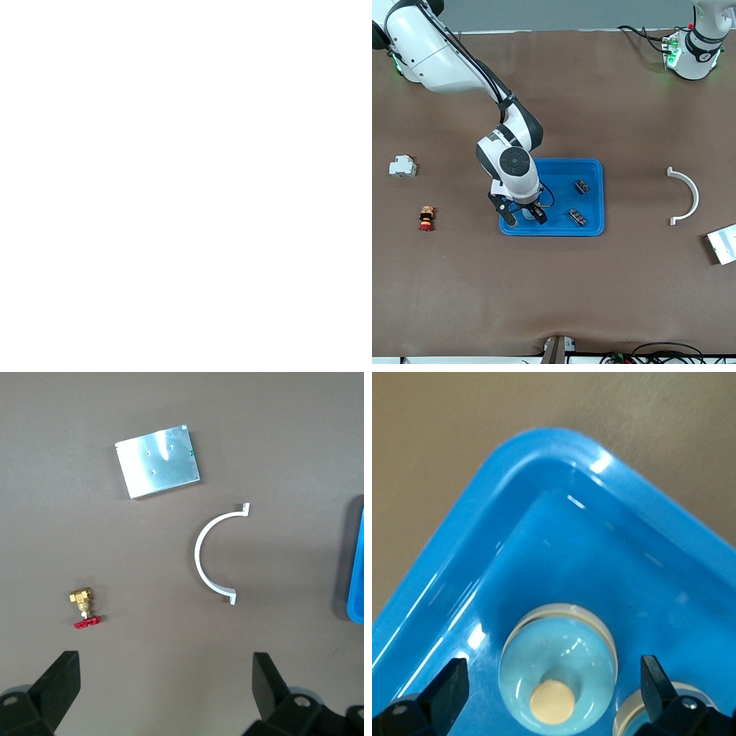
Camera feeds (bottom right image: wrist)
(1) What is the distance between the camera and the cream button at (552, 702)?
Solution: Approximately 0.133 m.
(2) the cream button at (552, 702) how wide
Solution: Looks like 0.021 m.
